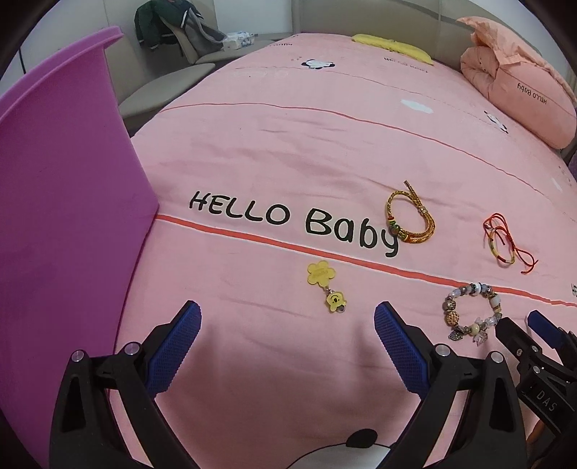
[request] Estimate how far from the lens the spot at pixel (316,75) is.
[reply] 39.9 cm
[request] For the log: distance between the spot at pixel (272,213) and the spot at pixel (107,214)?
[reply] 13.9 cm
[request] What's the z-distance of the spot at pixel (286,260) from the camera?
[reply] 16.8 cm
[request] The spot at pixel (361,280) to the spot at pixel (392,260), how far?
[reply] 3.3 cm
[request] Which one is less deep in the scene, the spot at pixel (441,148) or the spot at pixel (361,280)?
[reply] the spot at pixel (361,280)
